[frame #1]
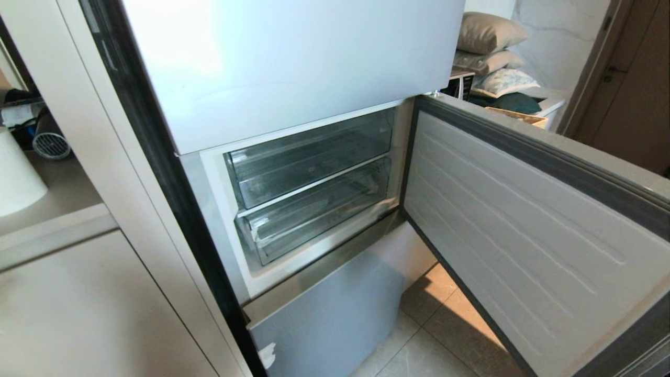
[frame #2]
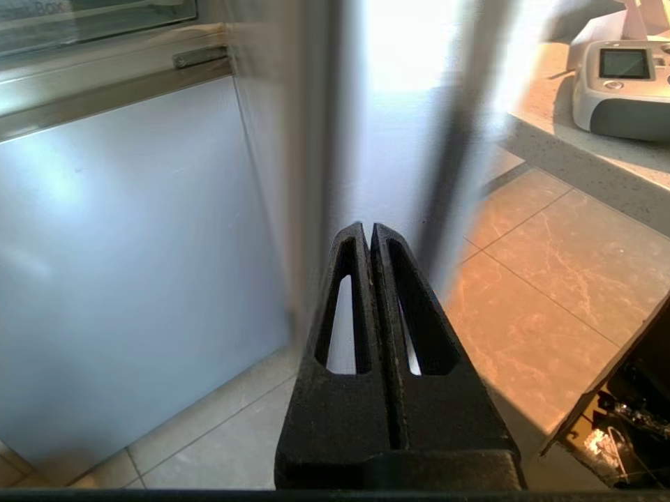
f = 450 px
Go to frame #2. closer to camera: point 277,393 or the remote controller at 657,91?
Comparing point 277,393 with the remote controller at 657,91, the nearer to the camera is the remote controller at 657,91.

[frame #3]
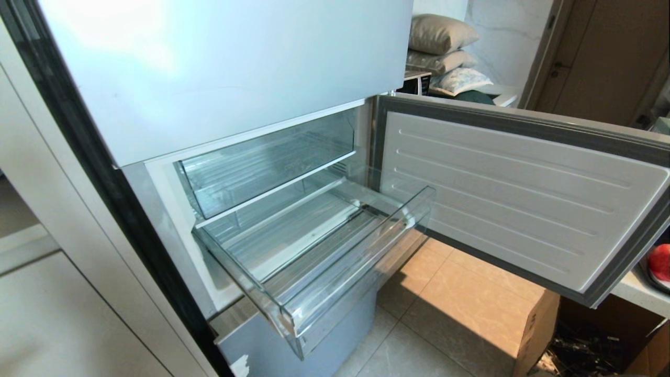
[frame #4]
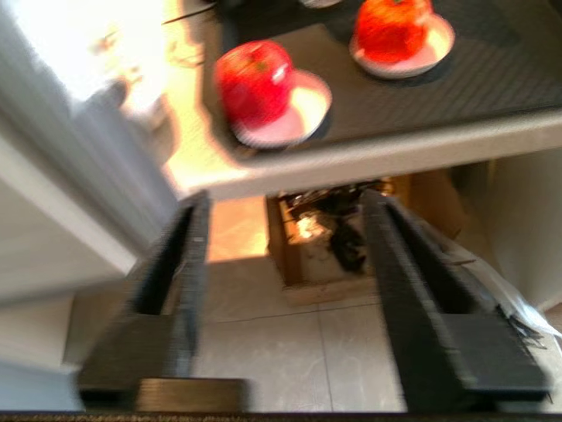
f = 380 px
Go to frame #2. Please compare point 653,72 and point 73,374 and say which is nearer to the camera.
Of point 73,374 and point 653,72, the one nearer the lens is point 653,72.

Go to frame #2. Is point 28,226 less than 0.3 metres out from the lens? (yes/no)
no

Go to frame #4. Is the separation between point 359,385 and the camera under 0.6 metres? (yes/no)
no

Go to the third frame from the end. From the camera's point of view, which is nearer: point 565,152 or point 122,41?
From the camera's viewpoint, the closer of point 565,152 and point 122,41 is point 565,152.

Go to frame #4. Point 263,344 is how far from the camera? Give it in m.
The range from the camera to point 263,344 is 1.091 metres.

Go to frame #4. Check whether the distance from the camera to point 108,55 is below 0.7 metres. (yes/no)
yes

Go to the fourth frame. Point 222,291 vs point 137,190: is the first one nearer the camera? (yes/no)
no

